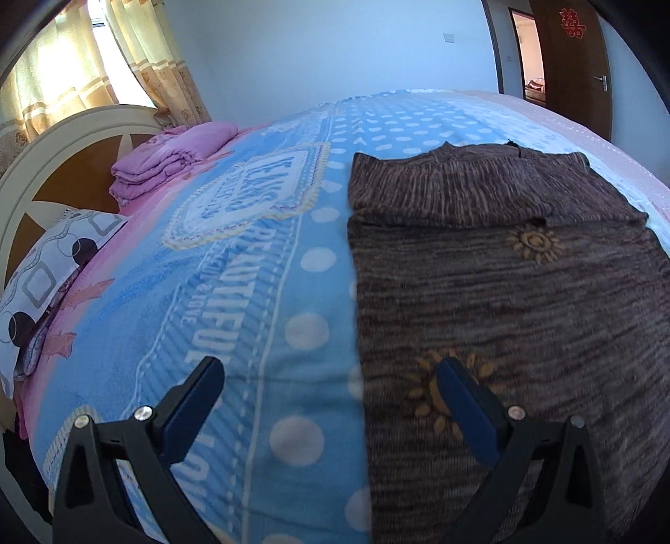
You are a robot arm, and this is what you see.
Compared with the surface at 403,339, is the surface at 202,112 closer to the camera?
no
What depth would a depth sensor at the camera report for the surface at 233,187? Tell me briefly.
Maybe 426 mm.
How far is it from the surface at 190,467 over to the surface at 403,339? Tell me briefly.
157 mm
Tell me the distance from the camera to the surface at 190,467. Tell me briefly.
About 112 mm from the camera.
Check if the surface at 436,87 is closer to camera than the surface at 526,328.
no
